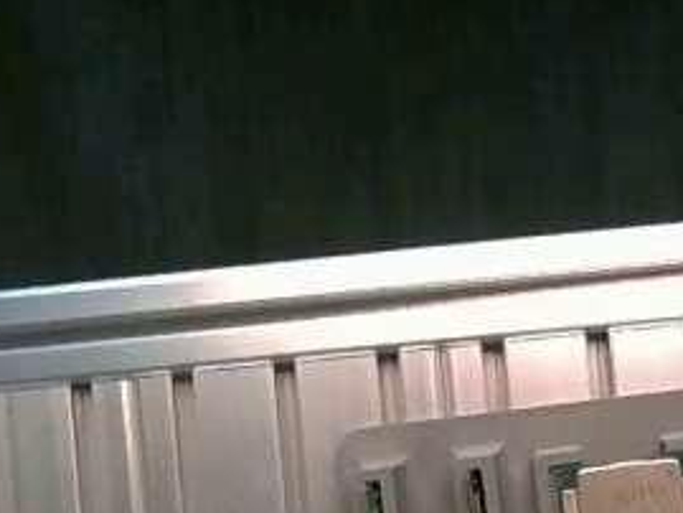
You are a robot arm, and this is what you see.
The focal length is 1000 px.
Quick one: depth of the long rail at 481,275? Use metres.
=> 0.381
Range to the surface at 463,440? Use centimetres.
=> 36.6
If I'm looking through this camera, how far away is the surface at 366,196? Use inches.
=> 50.7
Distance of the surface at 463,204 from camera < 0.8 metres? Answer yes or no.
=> No.
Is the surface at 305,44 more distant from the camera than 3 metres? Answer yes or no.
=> No.
